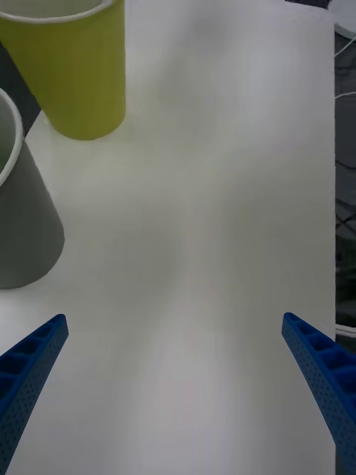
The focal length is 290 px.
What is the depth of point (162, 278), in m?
0.459
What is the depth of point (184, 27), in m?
0.735
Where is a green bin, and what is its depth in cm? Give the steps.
Position in the image: (78, 74)
Opposite edges: (18, 70), (124, 70)
Span in pixels = 124 − 18 = 106 px
True span ≈ 16.5 cm
Distance = focal length × true span / span in pixels = 290 × 16.5 / 106 = 45.1 cm
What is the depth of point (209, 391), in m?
0.398
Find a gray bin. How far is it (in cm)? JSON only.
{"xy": [22, 214], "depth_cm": 31.8}
